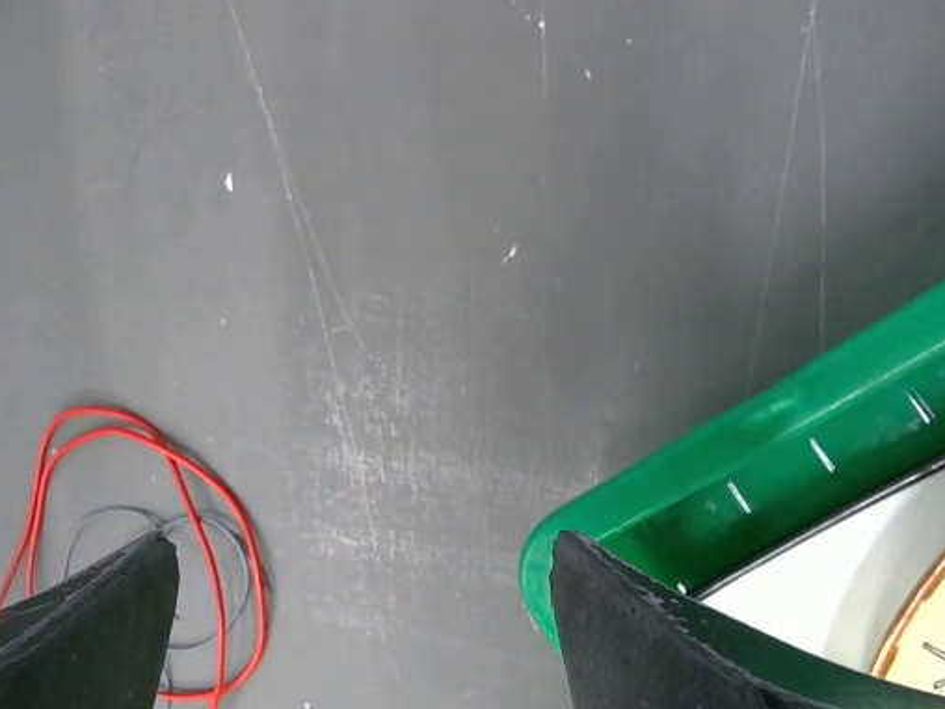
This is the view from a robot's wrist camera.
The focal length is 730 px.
Along the gripper's pointing direction, would the green tray located at (888,384) lie beyond a 4 cm advance? No
gripper to the green tray located at (888,384): go left or go right? Right
Q: lateral offset of the beige plate located at (929,650) from the end effector's fingertips. Right 13.2 cm
